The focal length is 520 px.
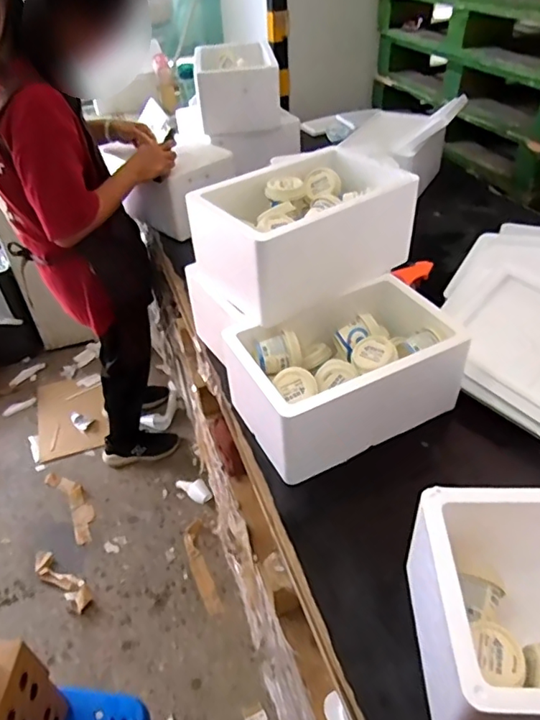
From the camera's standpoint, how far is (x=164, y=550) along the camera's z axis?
1614 mm

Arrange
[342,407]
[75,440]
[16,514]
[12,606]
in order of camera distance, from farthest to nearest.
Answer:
1. [75,440]
2. [16,514]
3. [12,606]
4. [342,407]

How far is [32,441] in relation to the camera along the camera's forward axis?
191.3cm

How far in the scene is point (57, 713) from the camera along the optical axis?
107.9cm

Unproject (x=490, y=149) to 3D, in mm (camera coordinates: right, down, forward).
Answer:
(738, -707, 1760)

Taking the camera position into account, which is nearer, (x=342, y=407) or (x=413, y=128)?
(x=342, y=407)

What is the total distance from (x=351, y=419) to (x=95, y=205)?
2.460 ft

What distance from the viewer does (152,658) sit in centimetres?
137.4

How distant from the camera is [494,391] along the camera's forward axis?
856 mm

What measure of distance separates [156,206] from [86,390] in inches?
39.25

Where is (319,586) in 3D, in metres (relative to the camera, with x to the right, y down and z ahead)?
(0.065, 0.296, 0.687)

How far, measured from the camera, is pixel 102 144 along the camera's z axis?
137.0cm

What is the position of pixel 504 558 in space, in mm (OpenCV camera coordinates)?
(303, 256, 678)

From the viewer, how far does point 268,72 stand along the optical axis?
52.61 inches

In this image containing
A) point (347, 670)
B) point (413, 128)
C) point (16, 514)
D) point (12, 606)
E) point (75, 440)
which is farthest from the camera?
point (75, 440)

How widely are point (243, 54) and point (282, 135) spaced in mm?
261

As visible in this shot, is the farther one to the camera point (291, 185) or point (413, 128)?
point (413, 128)

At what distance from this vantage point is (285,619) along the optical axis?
0.772 meters

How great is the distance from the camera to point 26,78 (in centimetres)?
101.7

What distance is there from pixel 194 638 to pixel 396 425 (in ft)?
3.046

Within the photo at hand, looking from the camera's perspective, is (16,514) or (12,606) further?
(16,514)

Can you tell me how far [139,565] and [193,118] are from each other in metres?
1.348

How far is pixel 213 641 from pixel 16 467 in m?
0.934
